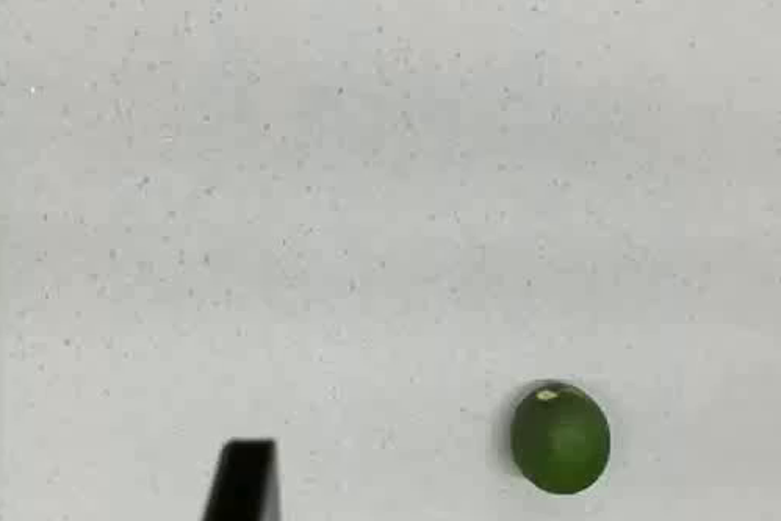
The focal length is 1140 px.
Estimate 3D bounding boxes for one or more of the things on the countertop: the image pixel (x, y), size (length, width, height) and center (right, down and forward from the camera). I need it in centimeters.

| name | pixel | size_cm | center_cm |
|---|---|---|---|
| green lime | [559, 435] | [5.7, 4.5, 4.7] | [9.6, 9.8, 65.8] |

